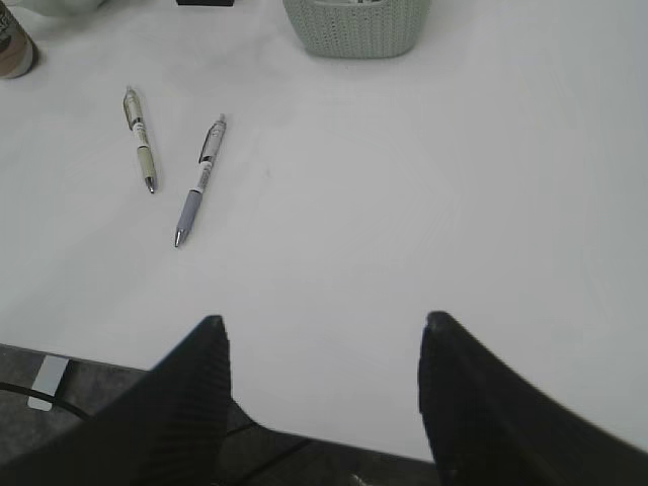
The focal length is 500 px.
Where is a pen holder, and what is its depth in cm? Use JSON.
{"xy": [345, 27], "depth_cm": 47.8}
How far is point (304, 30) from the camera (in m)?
0.500
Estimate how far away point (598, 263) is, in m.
0.382
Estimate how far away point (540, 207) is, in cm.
41.2
